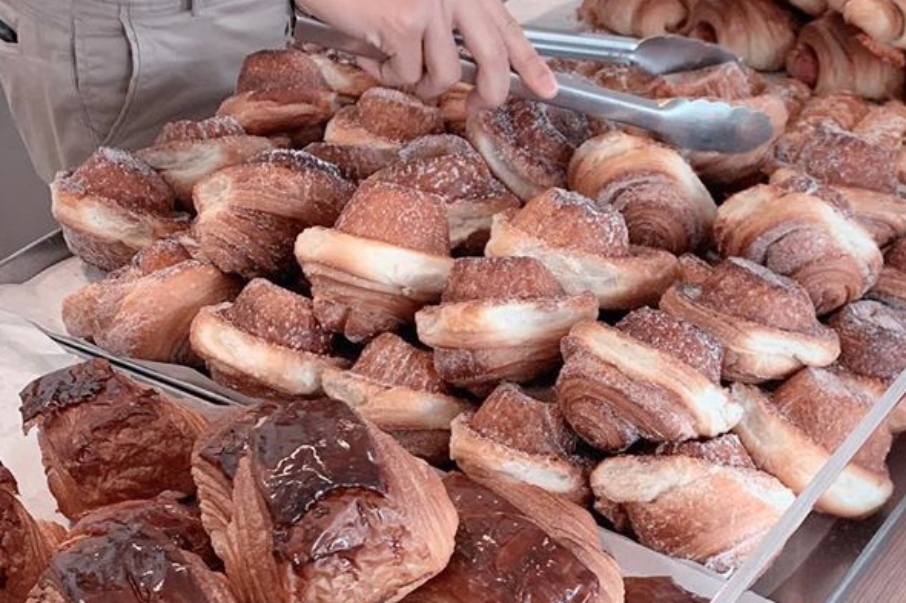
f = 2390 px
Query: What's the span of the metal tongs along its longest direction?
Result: 0.29 meters.
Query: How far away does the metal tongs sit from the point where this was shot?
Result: 1.41 meters.
